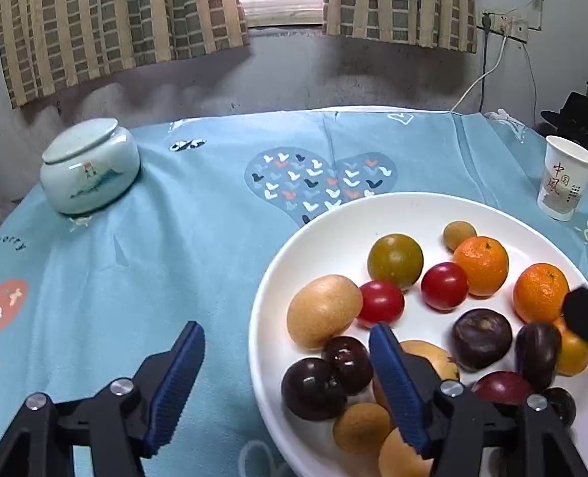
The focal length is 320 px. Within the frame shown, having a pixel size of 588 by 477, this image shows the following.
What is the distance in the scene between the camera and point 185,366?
9.1 cm

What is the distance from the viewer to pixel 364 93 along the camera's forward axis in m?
0.907

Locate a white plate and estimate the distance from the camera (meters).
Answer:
(286, 268), 0.198 meters

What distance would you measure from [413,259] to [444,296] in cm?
3.2

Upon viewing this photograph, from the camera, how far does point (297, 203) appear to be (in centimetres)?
30.5

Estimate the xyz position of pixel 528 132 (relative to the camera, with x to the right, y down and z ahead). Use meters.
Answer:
(0.435, -0.198, 0.438)

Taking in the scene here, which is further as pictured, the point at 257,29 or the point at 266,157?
the point at 257,29

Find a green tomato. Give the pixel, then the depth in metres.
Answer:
(396, 260), 0.192 metres

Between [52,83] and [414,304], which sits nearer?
[414,304]

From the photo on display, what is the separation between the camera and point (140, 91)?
0.840m

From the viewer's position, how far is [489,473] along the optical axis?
106mm

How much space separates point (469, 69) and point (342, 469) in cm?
113.8

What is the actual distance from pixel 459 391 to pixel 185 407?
0.151 meters

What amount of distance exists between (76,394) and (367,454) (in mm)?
184

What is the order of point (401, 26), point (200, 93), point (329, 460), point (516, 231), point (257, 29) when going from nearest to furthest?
point (329, 460)
point (516, 231)
point (401, 26)
point (257, 29)
point (200, 93)

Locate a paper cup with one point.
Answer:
(564, 184)

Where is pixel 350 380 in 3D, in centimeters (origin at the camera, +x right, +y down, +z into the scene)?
(2.8, 6.9, 14.0)

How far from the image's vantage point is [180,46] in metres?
0.678

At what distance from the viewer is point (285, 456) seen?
0.109 meters

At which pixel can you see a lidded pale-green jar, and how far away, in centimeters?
[89, 171], 28.6 centimeters

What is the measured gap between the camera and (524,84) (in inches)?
32.79
